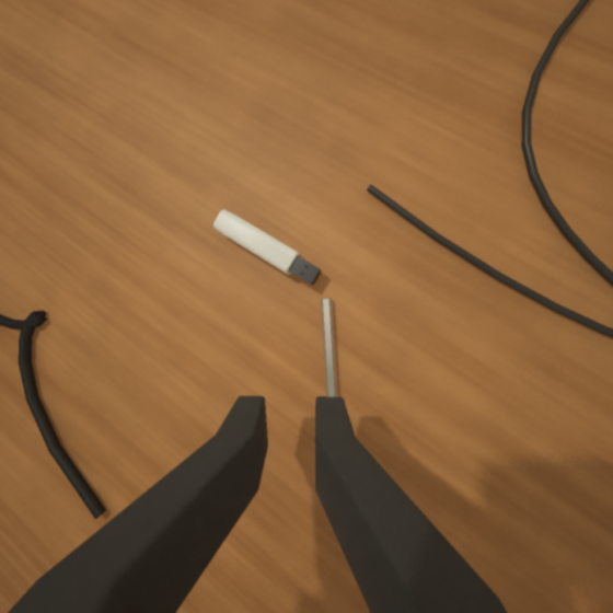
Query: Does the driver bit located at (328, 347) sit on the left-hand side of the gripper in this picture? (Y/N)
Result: N
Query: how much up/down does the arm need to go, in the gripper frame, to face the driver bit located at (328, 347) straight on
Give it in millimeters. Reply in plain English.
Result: Move 14 millimetres up.
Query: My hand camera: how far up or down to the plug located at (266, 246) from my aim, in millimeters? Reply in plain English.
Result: 56 millimetres up.
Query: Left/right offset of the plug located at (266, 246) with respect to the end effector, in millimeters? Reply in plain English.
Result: 14 millimetres to the left, roughly.
